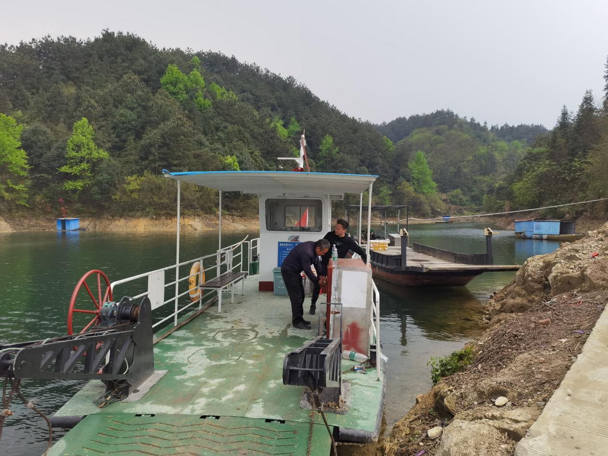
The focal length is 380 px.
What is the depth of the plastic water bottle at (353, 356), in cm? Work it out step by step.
Endpoints: (342, 353), (367, 359)
Physical span ≈ 36.2 cm
Span in the image = sqrt((367 - 342)^2 + (359 - 353)^2) = 26 px
Distance from the camera = focal length * physical span / span in the image = 380 * 36.2 / 26 = 529.1 cm
